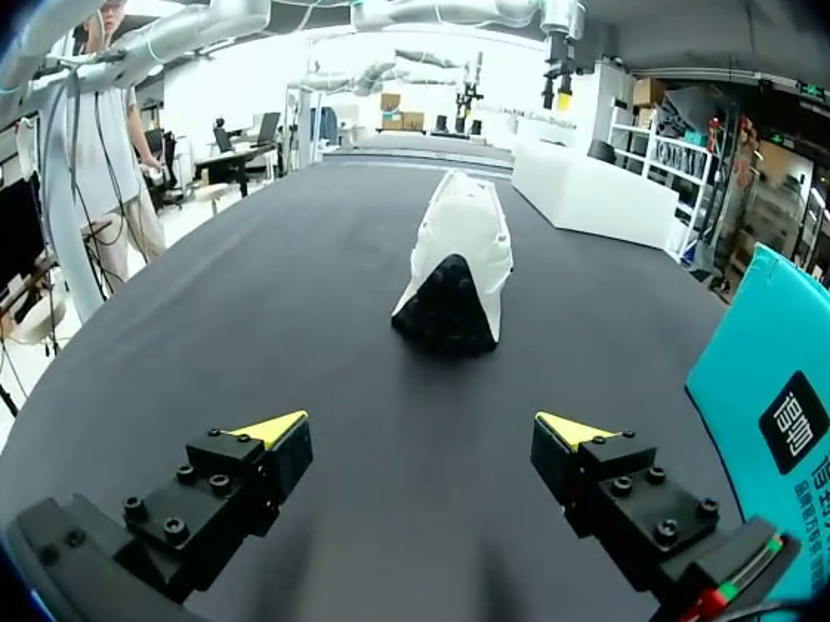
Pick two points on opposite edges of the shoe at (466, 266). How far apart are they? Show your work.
True size ≈ 7.8 cm
Edge pixels: (411, 249), (507, 279)
Size in pixels = √((507 − 411)² + (279 − 249)²) = 101 px
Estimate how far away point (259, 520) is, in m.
0.064
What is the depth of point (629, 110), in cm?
332.6
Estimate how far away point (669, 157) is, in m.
2.476
